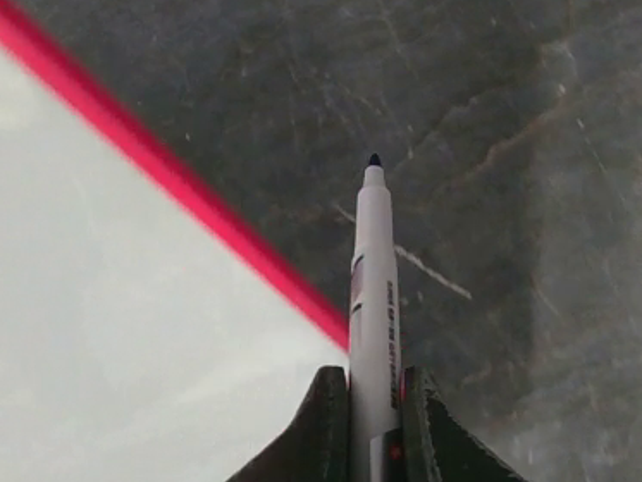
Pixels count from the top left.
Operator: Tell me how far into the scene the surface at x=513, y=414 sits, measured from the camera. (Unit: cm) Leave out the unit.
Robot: 29.5
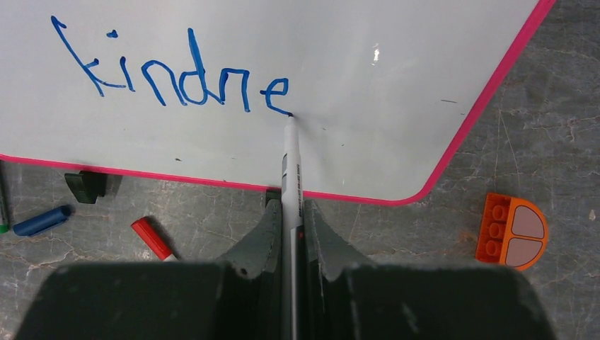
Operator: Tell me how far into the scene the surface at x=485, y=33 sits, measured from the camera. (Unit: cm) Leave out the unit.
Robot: 14.0
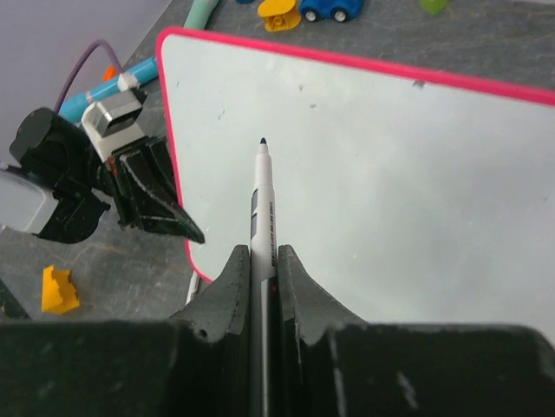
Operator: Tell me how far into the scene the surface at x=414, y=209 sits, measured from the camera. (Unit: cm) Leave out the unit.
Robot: 24.6
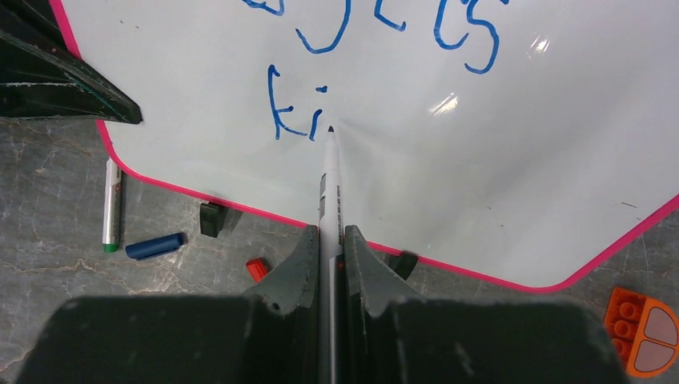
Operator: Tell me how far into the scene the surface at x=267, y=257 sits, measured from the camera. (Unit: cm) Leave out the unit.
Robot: 28.7
